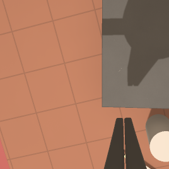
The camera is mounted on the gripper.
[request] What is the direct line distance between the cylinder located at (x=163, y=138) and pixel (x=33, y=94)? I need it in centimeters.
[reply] 14.9 cm.
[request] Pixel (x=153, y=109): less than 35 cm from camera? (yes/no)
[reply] Yes.
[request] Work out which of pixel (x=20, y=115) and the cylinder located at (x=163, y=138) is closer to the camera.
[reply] The cylinder located at (x=163, y=138).
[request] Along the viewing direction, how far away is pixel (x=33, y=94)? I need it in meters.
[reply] 0.227 m.
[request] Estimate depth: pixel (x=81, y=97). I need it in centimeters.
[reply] 21.5 cm.
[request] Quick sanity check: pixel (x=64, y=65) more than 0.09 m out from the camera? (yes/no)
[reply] Yes.
